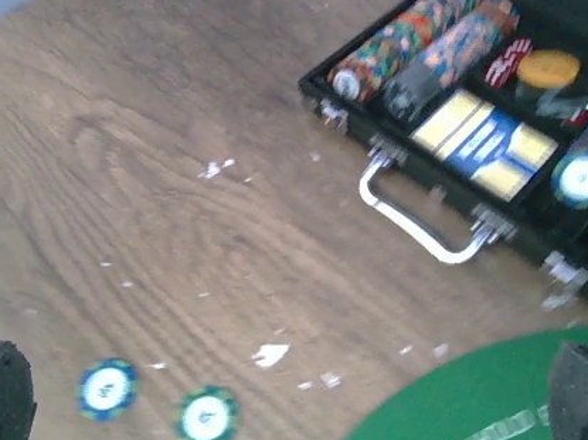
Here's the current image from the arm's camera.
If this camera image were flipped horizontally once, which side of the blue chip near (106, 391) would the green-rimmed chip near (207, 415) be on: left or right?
Left

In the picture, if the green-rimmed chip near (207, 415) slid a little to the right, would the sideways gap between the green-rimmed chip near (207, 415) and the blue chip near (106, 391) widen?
Yes

